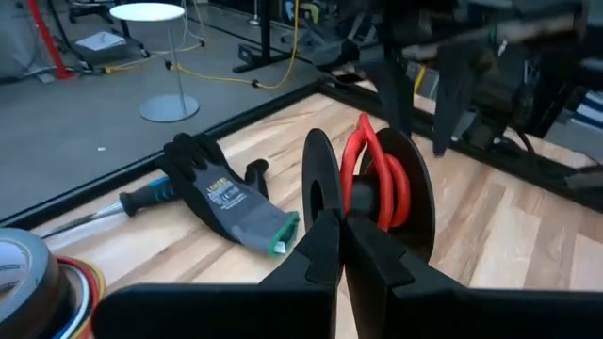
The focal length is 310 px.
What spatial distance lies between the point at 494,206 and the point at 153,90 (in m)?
2.635

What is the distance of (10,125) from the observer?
195.7cm

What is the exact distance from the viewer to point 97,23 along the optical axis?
343.5 centimetres

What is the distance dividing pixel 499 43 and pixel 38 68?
3480 millimetres

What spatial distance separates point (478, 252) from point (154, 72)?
3.018 metres

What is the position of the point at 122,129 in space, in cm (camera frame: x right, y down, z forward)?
(-120.8, -28.6, 200.6)

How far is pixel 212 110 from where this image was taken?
90.89 inches

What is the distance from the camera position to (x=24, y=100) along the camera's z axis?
87.21 inches

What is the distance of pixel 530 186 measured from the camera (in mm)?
514

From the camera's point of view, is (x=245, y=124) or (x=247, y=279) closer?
(x=247, y=279)

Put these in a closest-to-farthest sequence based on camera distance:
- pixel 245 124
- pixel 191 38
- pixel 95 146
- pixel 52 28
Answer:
1. pixel 245 124
2. pixel 95 146
3. pixel 52 28
4. pixel 191 38

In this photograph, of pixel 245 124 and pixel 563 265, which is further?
pixel 245 124

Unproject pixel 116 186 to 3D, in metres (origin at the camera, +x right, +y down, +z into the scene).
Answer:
(-0.265, 0.020, 0.427)

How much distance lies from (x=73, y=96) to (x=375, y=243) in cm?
293.1

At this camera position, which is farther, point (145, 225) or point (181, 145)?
point (181, 145)

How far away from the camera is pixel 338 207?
10.5cm

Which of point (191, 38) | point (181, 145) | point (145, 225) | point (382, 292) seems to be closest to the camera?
point (382, 292)

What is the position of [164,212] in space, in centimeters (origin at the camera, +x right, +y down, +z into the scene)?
(-18.8, 5.3, 40.9)

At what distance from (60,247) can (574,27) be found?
1.682ft

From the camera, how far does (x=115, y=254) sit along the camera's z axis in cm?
35.4

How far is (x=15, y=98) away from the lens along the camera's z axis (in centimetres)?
223.0

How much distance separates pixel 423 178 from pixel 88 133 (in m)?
2.342

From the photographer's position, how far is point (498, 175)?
533mm
